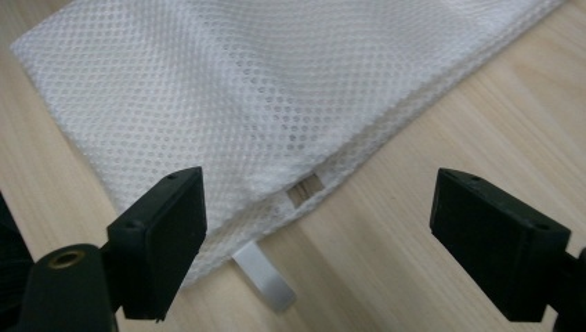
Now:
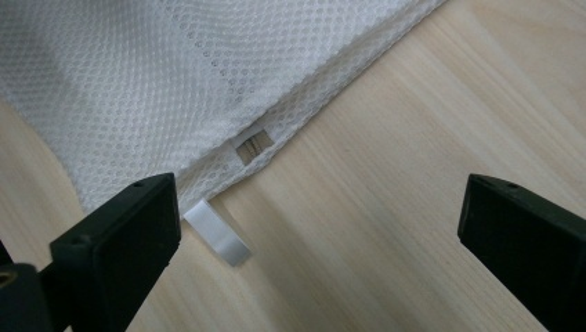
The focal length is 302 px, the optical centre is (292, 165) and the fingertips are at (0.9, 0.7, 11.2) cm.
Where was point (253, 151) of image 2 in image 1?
[303, 195]
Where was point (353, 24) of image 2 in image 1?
[409, 79]
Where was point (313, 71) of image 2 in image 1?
[371, 122]
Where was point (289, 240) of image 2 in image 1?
[334, 286]
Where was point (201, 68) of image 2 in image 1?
[262, 113]
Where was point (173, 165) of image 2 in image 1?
[229, 206]
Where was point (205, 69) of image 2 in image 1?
[266, 114]
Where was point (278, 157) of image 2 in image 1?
[326, 201]
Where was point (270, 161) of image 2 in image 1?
[318, 205]
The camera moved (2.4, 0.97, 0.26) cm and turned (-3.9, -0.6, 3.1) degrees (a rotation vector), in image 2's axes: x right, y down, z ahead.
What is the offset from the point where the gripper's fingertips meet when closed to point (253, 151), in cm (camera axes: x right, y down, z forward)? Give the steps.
In image 1: (303, 195)
Lens distortion: small
With the camera's turn undone = (303, 195) rotated by (3.9, 0.6, -3.1) degrees = (307, 174)
Disparity in x = 307 - 253 = 54 px
Pixels from centre = 307 - 292 = 15 px
Depth = (focal length * move right - pixels from centre * move ahead) / disparity = (302 * 2.4 - 15 * 0.26) / 54 = (724.8 - 3.9) / 54 = 720.9 / 54 = 13.3 cm
Right of the camera = (x - centre x) * depth / focal length = (253 - 292) * 13.3 / 302 = -1.7 cm
Down from the camera = (y - centre y) * depth / focal length = (151 - 165) * 13.3 / 302 = -0.6 cm
Offset = (right, down, depth) - fingertips = (-1.7, -0.6, 13.3) - (0.9, 0.7, 11.2) = (-2.6, -1.3, 2.1) cm
Would the fingertips close on that exact spot? no
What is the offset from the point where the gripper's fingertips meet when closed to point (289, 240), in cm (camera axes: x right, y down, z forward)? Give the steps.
In image 1: (334, 286)
Lens distortion: small
With the camera's turn undone = (334, 286) rotated by (3.9, 0.6, -3.1) degrees = (342, 260)
Disparity in x = 342 - 289 = 53 px
Pixels from centre = 342 - 292 = 50 px
Depth = (focal length * move right - pixels from centre * move ahead) / disparity = (302 * 2.4 - 50 * 0.26) / 53 = (724.8 - 13) / 53 = 711.8 / 53 = 13.4 cm
Right of the camera = (x - centre x) * depth / focal length = (289 - 292) * 13.4 / 302 = -0.1 cm
Down from the camera = (y - centre y) * depth / focal length = (240 - 165) * 13.4 / 302 = 3.3 cm
Offset = (right, down, depth) - fingertips = (-0.1, 3.3, 13.4) - (0.9, 0.7, 11.2) = (-1.0, 2.6, 2.2) cm
Would the fingertips close on that exact spot? no
